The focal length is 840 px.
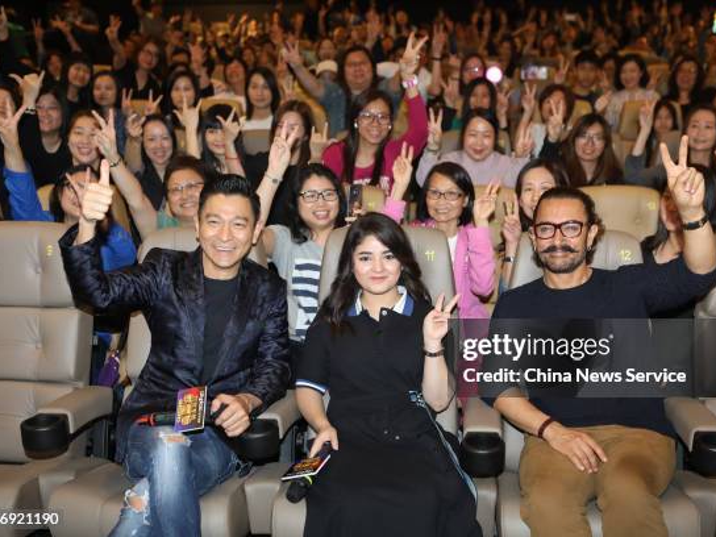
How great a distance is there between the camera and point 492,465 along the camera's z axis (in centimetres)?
242

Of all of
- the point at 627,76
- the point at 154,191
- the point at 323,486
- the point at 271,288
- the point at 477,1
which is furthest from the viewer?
the point at 477,1

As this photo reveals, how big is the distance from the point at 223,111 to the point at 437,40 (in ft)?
7.30

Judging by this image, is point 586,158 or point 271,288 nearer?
point 271,288

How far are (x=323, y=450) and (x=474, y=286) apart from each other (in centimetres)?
117

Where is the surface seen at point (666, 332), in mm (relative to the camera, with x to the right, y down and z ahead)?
(1060, 219, 2846)

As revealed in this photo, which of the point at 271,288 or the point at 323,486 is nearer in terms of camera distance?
the point at 323,486

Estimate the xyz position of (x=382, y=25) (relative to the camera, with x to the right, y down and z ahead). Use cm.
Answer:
(31, -306, 1052)

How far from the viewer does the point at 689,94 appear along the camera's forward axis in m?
6.98

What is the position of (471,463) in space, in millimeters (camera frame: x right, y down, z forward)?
(331, 568, 2419)

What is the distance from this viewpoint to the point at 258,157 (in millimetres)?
4802

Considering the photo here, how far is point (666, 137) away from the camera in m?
5.43

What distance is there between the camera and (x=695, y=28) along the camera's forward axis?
38.7 feet

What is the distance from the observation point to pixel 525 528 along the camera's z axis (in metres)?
2.43

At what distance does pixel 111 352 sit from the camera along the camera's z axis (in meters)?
3.40

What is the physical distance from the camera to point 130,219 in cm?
433

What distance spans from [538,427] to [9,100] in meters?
3.59

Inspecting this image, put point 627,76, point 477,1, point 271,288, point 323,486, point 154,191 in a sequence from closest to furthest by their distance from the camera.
point 323,486
point 271,288
point 154,191
point 627,76
point 477,1

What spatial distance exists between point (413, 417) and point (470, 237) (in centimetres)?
101

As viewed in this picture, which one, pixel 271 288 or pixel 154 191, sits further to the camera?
pixel 154 191

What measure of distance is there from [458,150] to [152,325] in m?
2.57

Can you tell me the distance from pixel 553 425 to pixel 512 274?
0.64 metres

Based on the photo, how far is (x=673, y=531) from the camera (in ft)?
7.79
